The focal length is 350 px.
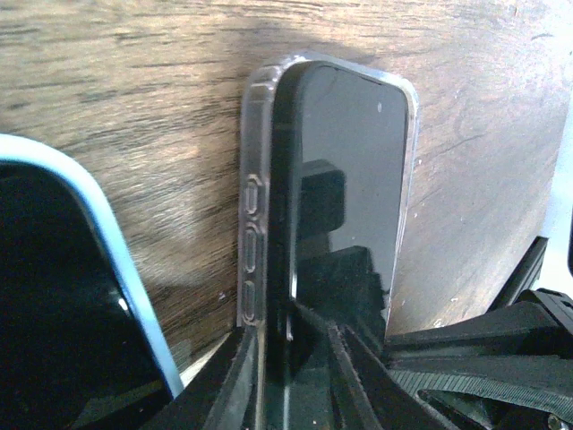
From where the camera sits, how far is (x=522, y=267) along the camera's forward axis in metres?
0.488

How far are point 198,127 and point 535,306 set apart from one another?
17.8cm

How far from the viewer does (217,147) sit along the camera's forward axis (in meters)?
0.086

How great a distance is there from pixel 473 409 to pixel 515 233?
27.4 centimetres

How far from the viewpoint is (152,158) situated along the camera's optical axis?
0.075 m

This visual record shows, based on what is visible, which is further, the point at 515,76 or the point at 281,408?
the point at 515,76

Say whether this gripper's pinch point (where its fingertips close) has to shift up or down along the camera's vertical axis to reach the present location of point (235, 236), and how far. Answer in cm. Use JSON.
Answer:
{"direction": "up", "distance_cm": 3.0}

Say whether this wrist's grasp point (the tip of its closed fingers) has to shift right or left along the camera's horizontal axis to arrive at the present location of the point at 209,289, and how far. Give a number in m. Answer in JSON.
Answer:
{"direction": "left", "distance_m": 0.022}

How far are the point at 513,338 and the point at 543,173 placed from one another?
0.349 m

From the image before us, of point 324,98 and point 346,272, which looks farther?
point 346,272

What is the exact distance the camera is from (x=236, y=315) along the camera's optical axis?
101 millimetres

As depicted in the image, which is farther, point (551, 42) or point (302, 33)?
point (551, 42)

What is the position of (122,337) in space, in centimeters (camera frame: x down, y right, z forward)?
(2.3, -3.2, 6.6)

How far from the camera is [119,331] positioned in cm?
6.5

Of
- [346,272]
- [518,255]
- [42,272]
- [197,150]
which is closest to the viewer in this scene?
[42,272]

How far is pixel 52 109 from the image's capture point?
2.38 inches

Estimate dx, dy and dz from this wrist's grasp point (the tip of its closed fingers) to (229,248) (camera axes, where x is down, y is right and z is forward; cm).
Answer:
(-2.6, -1.7, 0.1)

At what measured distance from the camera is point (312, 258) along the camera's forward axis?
0.093 metres

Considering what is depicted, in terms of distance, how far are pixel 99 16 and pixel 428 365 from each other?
0.518 feet

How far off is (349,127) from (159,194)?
0.053 metres

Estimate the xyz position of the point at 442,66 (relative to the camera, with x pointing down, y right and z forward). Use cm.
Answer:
(-7.2, 7.2, 16.5)

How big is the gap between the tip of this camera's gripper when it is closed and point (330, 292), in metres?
0.019

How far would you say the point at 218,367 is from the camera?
69 mm

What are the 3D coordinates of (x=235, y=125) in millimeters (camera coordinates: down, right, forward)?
(-23, -14, 89)

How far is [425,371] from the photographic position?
0.466 ft

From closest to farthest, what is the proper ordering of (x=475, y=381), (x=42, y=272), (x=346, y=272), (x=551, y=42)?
(x=42, y=272)
(x=346, y=272)
(x=475, y=381)
(x=551, y=42)

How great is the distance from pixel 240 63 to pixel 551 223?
2.071 feet
